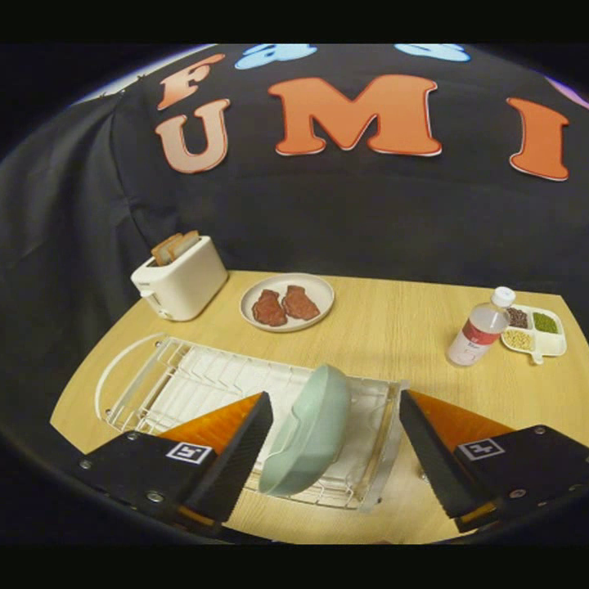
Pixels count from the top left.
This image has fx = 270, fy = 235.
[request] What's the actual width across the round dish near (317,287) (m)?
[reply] 0.197 meters.
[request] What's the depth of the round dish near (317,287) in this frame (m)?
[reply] 0.569 meters.
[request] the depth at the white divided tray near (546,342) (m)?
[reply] 0.384 meters.
